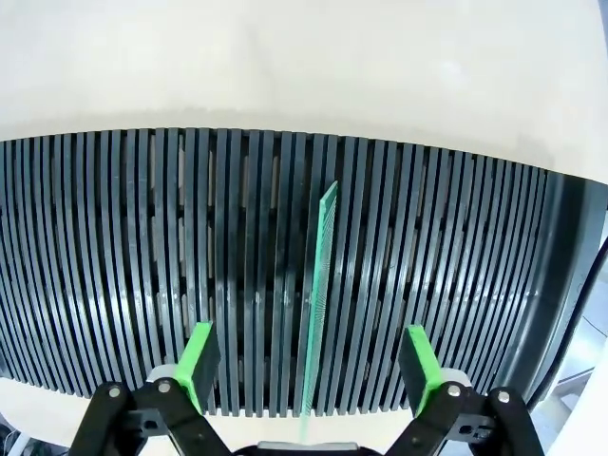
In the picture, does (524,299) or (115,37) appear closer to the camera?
(115,37)

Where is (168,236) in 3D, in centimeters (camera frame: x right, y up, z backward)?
(-7.3, 0.1, -17.3)

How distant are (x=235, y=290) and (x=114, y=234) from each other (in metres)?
0.074

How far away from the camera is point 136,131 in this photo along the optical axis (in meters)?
0.153

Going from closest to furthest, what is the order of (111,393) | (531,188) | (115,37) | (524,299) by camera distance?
(111,393) → (115,37) → (531,188) → (524,299)

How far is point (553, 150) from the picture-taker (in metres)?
0.201

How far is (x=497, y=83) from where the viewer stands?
184 mm

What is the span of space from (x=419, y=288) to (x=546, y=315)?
108mm

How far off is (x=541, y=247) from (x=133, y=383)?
293 mm

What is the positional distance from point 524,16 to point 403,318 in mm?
236

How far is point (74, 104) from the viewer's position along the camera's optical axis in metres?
0.158

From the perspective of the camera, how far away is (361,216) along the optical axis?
17.9 centimetres

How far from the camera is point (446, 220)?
0.184 metres

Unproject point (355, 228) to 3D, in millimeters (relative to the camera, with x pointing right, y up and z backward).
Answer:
(28, 5, -180)

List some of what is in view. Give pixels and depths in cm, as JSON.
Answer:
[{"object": "rack", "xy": [142, 237], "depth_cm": 16.7}]

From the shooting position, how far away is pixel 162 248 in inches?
6.72

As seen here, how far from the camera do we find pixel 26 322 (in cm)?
17.1

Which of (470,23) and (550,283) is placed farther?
(550,283)
